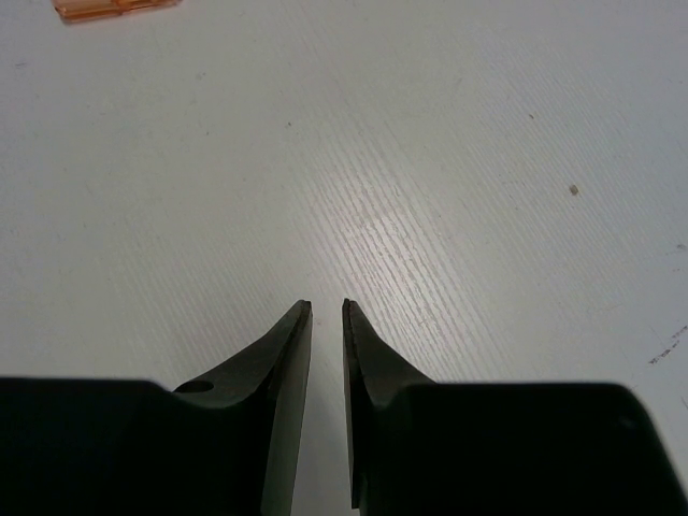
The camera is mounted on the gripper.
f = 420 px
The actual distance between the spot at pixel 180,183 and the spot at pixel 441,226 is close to 6.6 in.
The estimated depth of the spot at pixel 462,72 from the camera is 11.0 in.
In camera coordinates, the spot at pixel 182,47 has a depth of 11.1 in.
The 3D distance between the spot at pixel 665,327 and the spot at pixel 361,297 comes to 7.3 in.
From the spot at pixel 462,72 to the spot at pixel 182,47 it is 7.5 in.
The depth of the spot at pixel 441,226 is 10.3 in.
